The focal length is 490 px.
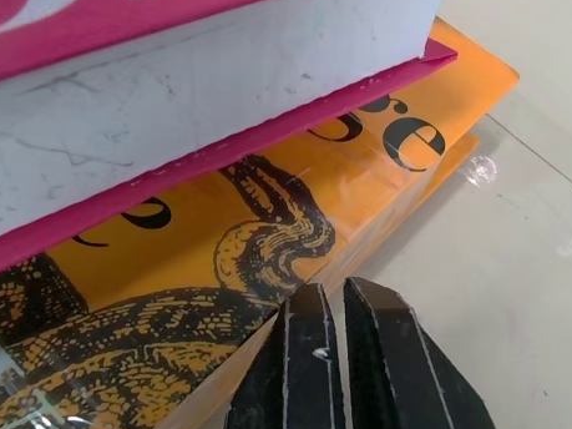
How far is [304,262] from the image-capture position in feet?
0.348

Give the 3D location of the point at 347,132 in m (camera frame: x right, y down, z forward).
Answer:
(0.016, -0.021, 0.129)

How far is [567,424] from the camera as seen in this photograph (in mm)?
127

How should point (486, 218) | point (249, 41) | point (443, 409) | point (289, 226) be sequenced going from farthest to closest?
point (486, 218) → point (289, 226) → point (249, 41) → point (443, 409)

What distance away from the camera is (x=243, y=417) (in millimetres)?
63

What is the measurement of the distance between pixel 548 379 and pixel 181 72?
12.5 cm

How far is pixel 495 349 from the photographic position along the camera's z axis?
0.134 m

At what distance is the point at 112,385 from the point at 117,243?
0.028 meters

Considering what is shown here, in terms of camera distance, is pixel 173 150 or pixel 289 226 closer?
pixel 173 150

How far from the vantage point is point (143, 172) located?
0.085 meters

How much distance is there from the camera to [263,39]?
8.5cm

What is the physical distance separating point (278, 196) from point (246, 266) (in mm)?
20

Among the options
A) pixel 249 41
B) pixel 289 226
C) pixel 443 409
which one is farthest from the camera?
pixel 289 226

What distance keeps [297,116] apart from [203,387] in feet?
0.185

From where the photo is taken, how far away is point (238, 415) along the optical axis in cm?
6.3

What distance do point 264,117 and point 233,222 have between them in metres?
0.024

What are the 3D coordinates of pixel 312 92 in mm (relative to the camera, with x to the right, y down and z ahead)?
(5, -25, 103)

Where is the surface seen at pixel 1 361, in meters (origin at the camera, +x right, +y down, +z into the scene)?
(-0.049, 0.025, 0.082)

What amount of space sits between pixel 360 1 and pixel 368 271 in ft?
0.230

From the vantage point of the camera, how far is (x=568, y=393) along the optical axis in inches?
5.19

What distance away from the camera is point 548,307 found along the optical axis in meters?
0.146

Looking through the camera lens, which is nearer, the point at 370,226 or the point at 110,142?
the point at 110,142
